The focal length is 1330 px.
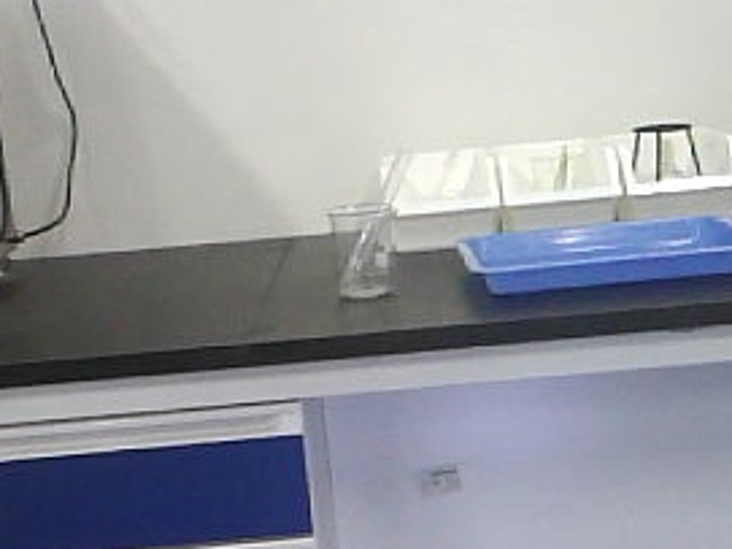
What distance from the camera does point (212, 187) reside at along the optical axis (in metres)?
2.017

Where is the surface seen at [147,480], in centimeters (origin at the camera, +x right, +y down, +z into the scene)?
(-22.1, 20.9, 133.7)

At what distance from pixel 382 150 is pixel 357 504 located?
1.867ft

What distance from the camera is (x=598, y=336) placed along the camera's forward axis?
1300 mm

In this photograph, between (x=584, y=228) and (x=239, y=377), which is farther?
(x=584, y=228)

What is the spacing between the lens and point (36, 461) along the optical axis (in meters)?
1.334

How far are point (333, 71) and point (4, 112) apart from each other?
491 millimetres

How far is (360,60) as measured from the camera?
6.504 feet

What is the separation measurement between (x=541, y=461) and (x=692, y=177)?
0.456m

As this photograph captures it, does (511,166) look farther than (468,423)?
Yes

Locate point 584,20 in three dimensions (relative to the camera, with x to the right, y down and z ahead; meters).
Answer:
(0.319, -0.367, 1.964)

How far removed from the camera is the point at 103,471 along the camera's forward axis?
1336 mm

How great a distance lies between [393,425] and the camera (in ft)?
5.545

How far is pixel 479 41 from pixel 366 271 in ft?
2.041

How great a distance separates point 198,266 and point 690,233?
653mm

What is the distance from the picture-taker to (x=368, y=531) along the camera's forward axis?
1.709 meters

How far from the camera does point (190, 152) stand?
2009mm

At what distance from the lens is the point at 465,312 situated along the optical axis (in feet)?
4.403

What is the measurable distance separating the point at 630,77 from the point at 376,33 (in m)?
0.378

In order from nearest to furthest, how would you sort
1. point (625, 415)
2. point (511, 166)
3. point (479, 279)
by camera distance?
1. point (479, 279)
2. point (625, 415)
3. point (511, 166)

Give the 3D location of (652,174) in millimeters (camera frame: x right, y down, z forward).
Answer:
(383, -132, 1788)

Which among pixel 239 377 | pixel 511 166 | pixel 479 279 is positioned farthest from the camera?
pixel 511 166

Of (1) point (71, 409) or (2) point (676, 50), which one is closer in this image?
(1) point (71, 409)
